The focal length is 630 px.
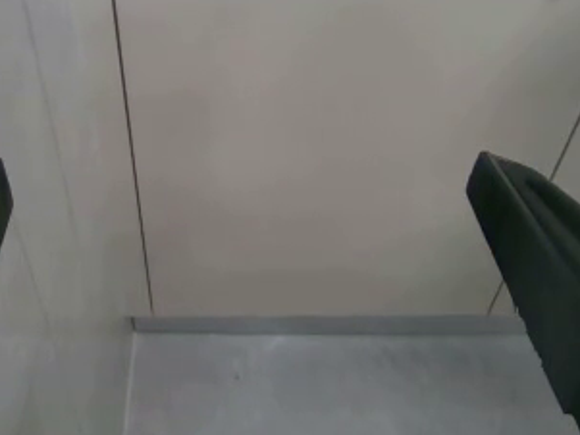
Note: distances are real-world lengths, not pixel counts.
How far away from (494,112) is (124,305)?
437 mm

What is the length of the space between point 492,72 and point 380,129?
10.0cm

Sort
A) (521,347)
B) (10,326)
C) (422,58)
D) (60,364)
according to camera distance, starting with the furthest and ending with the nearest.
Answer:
1. (521,347)
2. (422,58)
3. (60,364)
4. (10,326)

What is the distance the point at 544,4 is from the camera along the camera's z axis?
0.502 meters

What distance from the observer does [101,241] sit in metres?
0.551

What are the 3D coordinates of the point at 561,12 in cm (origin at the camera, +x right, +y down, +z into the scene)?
(20.7, -15.9, 51.0)

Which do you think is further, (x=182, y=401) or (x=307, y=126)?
(x=182, y=401)

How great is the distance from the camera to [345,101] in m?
0.540

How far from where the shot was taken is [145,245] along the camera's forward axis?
2.082ft

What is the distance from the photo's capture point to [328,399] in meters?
0.809

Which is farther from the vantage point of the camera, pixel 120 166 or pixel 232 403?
pixel 232 403

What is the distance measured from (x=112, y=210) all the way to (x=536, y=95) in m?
0.395

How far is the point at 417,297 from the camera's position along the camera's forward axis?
0.758 meters

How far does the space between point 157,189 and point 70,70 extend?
17.4cm

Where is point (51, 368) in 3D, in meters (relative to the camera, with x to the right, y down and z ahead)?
(-0.154, 0.098, 0.386)

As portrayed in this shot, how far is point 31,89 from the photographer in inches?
13.20

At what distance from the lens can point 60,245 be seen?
407 mm

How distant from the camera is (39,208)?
0.353m

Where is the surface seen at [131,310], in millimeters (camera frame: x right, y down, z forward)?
(-188, 111, 723)

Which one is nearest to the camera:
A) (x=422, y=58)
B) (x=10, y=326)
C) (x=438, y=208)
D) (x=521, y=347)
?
(x=10, y=326)

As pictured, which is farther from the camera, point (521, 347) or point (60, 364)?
point (521, 347)

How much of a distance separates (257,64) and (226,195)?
14.7cm

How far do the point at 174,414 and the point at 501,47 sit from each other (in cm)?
55.1
